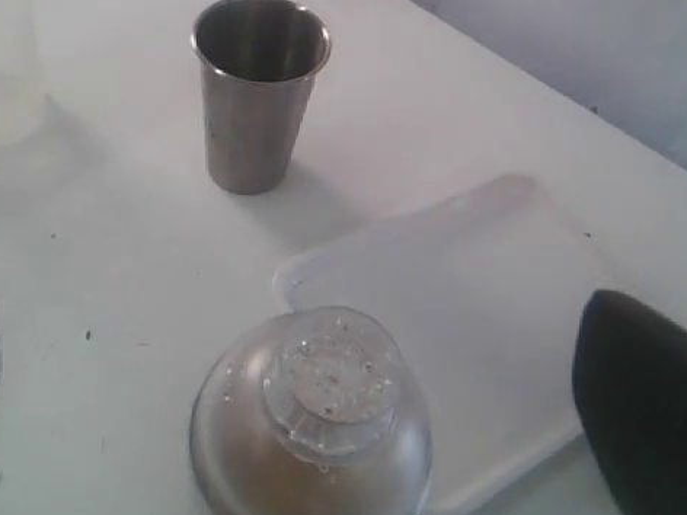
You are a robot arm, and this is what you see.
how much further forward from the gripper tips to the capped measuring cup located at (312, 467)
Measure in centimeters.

Around 7.6 cm to go.

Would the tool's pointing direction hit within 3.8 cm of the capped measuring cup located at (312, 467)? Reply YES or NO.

NO

